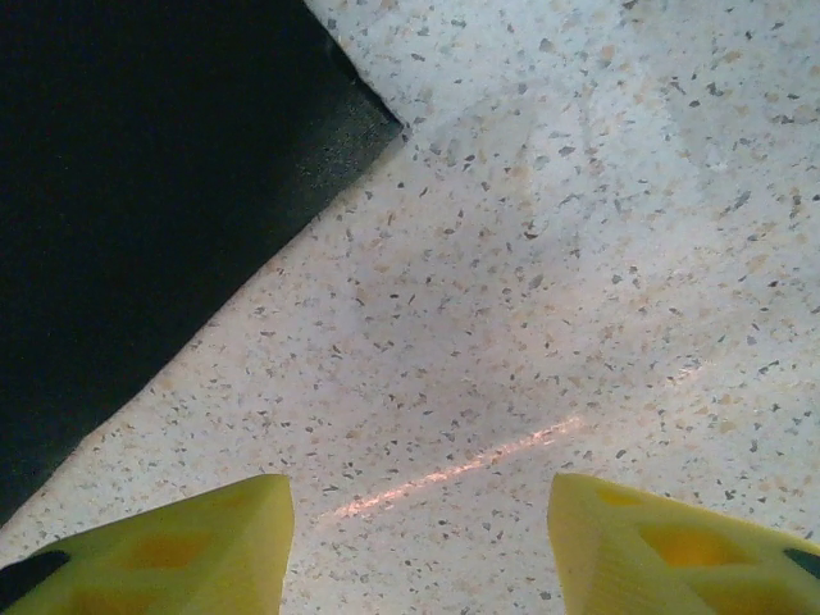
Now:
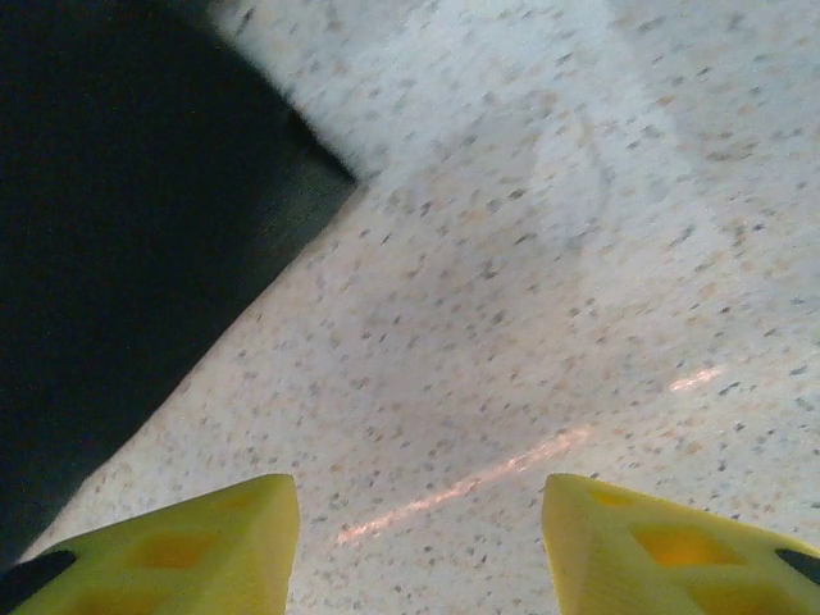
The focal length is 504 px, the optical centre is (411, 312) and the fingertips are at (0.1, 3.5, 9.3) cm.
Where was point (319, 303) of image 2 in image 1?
[347, 258]
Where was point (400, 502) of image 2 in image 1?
[417, 474]
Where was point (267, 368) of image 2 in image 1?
[286, 326]
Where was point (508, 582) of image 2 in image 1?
[522, 559]
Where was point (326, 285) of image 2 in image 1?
[355, 238]
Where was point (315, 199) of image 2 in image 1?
[358, 137]
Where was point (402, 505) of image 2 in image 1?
[419, 476]
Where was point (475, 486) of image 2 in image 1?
[498, 458]
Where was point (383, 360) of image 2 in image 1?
[411, 323]
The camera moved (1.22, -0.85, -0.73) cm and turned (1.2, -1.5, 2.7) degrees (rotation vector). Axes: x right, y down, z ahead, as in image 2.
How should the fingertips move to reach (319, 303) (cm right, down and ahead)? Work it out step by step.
Same point in image 1: (347, 258)
Lens distortion: small
With the camera's turn undone = (347, 258) rotated by (-1.2, 1.5, -2.7) degrees = (358, 272)
Disparity in x = 358 − 319 = 39 px
Pixels from centre = 358 − 411 = -53 px
Depth = (focal length × move right − pixels from centre × move ahead) / disparity = (504 × 1.22 − (-53) × (-0.73)) / 39 = (614.88 − 38.69) / 39 = 576.19 / 39 = 14.8 cm
Right of the camera = (x − centre x) × depth / focal length = (319 − 411) × 14.8 / 504 = -2.7 cm
Down from the camera = (y − centre y) × depth / focal length = (303 − 312) × 14.8 / 504 = -0.3 cm
Offset = (right, down, depth) − fingertips = (-2.7, -0.3, 14.8) − (0.1, 3.5, 9.3) = (-2.8, -3.8, 5.5) cm
Is that point where the fingertips would close? no
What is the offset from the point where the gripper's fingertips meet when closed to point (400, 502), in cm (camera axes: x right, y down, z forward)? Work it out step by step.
Same point in image 1: (417, 474)
Lens distortion: small
With the camera's turn undone = (417, 474) rotated by (-1.2, 1.5, -2.7) degrees = (438, 485)
Disparity in x = 438 − 400 = 38 px
Pixels from centre = 438 − 411 = 27 px
Depth = (focal length × move right − pixels from centre × move ahead) / disparity = (504 × 1.22 − 27 × (-0.73)) / 38 = (614.88 − (-19.71)) / 38 = 634.59 / 38 = 16.7 cm
Right of the camera = (x − centre x) × depth / focal length = (400 − 411) × 16.7 / 504 = -0.4 cm
Down from the camera = (y − centre y) × depth / focal length = (502 − 312) × 16.7 / 504 = 6.3 cm
Offset = (right, down, depth) − fingertips = (-0.4, 6.3, 16.7) − (0.1, 3.5, 9.3) = (-0.5, 2.8, 7.4) cm
Is that point where the fingertips would close? no
